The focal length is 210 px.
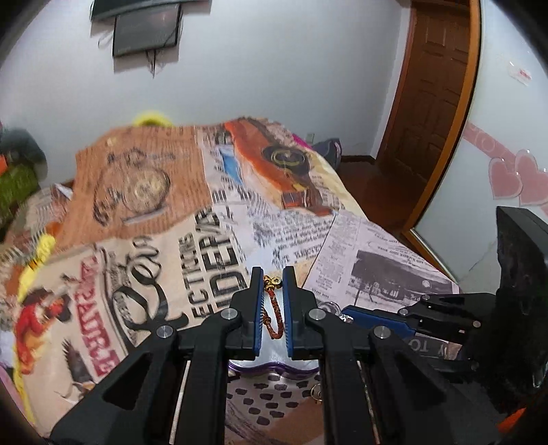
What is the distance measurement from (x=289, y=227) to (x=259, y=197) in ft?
0.566

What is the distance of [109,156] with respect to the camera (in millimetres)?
412

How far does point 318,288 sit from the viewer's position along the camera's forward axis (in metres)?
0.246

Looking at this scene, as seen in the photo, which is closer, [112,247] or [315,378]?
[315,378]

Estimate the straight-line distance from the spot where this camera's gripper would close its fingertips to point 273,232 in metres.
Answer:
0.167

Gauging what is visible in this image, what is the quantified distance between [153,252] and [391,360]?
1.041ft

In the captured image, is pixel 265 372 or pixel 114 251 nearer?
pixel 265 372

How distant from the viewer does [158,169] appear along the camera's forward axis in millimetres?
469

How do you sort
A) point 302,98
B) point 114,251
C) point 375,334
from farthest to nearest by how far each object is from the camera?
1. point 302,98
2. point 114,251
3. point 375,334

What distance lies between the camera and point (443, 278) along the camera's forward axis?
0.777 feet

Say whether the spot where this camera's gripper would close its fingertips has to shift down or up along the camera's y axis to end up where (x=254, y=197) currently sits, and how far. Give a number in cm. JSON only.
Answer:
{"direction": "up", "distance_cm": 8.5}

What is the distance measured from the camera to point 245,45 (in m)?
0.957

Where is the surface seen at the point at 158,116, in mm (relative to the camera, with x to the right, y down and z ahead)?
(-731, -655, 1059)

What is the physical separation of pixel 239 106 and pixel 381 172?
1.529 meters

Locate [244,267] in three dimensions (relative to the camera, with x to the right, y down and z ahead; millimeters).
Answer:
(-37, 57, 250)

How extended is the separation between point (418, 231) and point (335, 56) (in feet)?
4.571

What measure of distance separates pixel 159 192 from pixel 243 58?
44.13 inches

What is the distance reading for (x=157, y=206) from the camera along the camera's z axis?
0.415 metres

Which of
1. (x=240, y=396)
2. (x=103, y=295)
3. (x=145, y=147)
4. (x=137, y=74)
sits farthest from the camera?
(x=137, y=74)

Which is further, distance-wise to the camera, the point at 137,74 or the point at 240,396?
the point at 137,74

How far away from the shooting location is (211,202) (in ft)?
1.372

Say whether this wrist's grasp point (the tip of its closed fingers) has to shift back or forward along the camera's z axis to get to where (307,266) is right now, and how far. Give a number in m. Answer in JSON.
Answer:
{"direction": "forward", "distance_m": 0.137}

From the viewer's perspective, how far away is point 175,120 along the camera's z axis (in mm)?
1133

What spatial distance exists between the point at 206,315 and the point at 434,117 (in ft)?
6.514

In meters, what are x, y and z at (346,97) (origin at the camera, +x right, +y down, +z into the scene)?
(0.604, -1.045, 1.483)

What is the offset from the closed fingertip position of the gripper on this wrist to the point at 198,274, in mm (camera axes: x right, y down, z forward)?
(-88, 27, 97)

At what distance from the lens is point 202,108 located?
3.805ft
